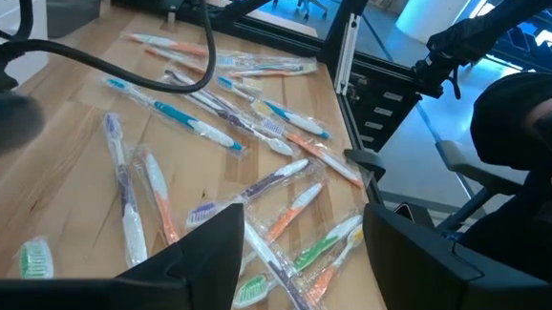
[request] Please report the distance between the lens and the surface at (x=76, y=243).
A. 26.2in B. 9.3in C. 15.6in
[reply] B. 9.3in
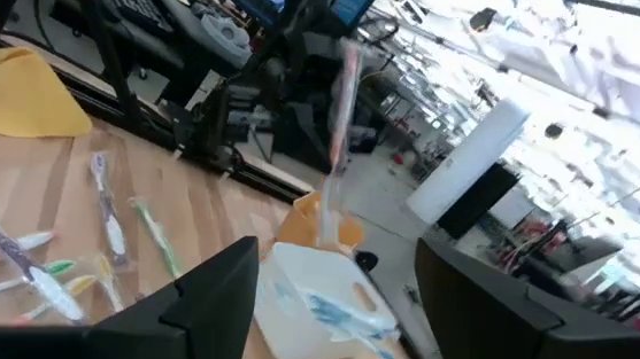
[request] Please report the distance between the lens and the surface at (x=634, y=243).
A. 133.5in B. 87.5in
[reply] A. 133.5in
